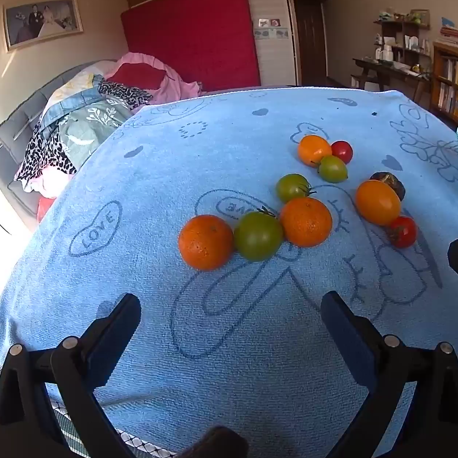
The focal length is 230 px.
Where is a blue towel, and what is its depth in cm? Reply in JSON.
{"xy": [233, 346], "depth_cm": 12.1}
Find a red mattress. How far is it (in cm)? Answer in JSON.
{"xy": [207, 49], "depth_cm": 223.9}
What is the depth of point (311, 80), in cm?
377.8
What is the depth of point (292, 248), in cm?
16.8
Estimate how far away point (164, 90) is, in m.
1.382
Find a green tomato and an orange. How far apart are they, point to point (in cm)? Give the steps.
Green tomato: at (258, 234), depth: about 14.7 cm
Orange: at (205, 240), depth: about 14.2 cm
Offset across the image: about 3.4 cm
Depth offset = 14.7 - 14.2 = 0.5 cm
Straight-line distance = sqrt(offset across the image^2 + depth offset^2) = sqrt(3.4^2 + 0.5^2) = 3.4 cm
